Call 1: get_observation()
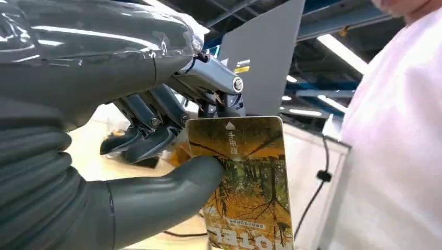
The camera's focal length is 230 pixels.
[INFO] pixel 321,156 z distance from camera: 0.486 m
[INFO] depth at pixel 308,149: 0.470 m
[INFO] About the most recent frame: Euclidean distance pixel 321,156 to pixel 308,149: 0.041 m
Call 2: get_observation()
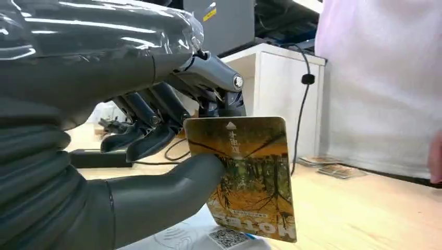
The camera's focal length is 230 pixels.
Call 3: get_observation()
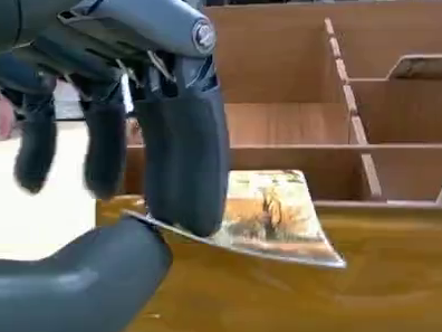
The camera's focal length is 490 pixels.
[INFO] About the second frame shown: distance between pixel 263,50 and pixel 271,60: 0.027 m
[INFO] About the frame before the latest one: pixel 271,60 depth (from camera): 0.473 m
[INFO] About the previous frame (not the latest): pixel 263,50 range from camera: 0.462 m
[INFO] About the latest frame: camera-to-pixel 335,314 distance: 0.183 m
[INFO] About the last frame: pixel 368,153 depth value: 0.195 m
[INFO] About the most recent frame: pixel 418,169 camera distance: 0.195 m
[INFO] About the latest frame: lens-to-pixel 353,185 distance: 0.200 m
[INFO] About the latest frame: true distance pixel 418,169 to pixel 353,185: 0.024 m
